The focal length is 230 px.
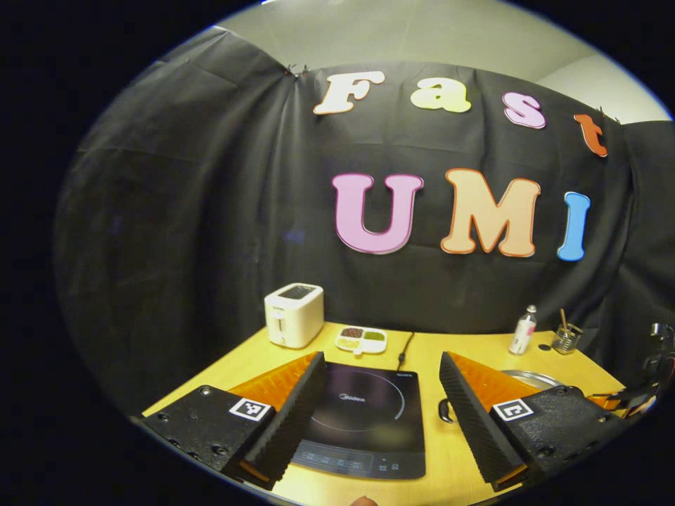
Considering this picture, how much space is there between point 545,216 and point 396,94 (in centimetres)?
74.1

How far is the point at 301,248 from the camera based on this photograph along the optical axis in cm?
80.7

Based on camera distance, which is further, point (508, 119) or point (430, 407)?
point (508, 119)

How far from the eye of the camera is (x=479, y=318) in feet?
2.106

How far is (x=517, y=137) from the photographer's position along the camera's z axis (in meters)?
0.492

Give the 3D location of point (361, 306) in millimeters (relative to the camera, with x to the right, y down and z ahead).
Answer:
(79, 214, 775)

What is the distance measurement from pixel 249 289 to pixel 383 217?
0.586 meters

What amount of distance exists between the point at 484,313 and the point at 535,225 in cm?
40.0

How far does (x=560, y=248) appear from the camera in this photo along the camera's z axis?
0.489m

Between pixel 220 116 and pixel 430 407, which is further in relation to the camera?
pixel 220 116

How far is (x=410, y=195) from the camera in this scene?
2.153 ft

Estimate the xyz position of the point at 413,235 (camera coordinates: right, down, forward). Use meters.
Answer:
(0.236, -0.065, 0.676)

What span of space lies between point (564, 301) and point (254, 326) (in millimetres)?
1220

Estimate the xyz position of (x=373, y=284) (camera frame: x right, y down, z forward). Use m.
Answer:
(0.119, 0.124, 0.748)

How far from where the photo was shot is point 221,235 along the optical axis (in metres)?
0.704

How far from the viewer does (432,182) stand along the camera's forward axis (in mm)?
629

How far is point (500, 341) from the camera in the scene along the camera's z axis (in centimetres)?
56.9

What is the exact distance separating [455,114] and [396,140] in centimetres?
25.3

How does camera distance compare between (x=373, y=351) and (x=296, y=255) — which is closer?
(x=373, y=351)

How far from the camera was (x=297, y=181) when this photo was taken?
0.779 m

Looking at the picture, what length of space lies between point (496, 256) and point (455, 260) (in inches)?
5.55
